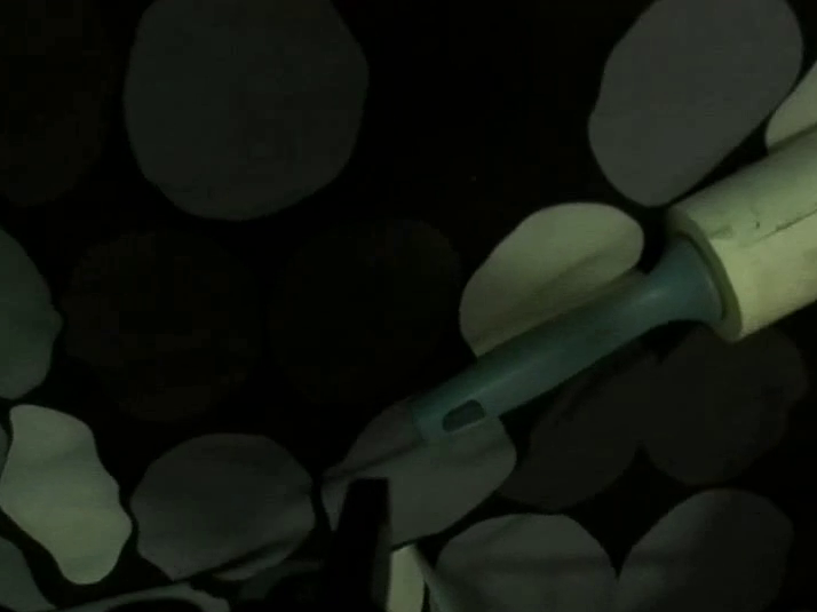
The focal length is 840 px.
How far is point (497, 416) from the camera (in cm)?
36.3
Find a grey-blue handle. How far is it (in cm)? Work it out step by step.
Position in the image: (547, 356)
Endpoints: (410, 408), (708, 274)
Span in the image = sqrt((708 - 410)^2 + (408 - 274)^2) = 327 px
Physical span: about 13.0 cm
Distance = focal length * physical span / span in the image = 840 * 13.0 / 327 = 33.4 cm
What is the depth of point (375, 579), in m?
0.136
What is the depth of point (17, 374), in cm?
35.4
